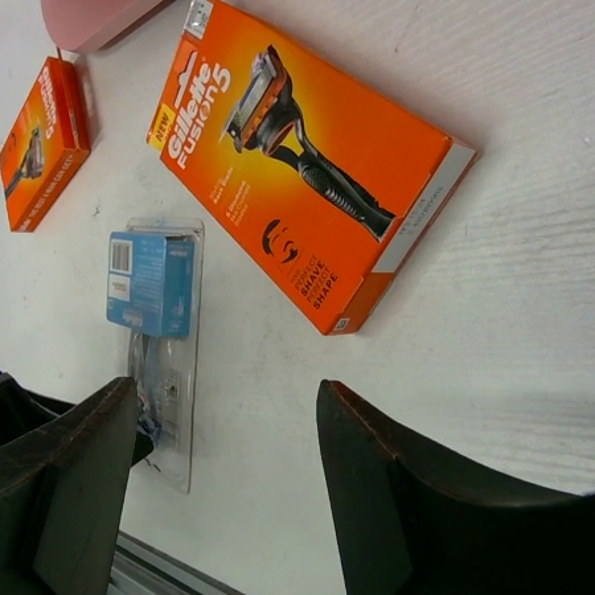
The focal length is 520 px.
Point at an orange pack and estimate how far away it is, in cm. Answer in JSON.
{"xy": [325, 179], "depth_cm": 23.4}
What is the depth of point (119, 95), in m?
0.43
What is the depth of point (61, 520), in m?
0.09
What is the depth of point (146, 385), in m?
0.41
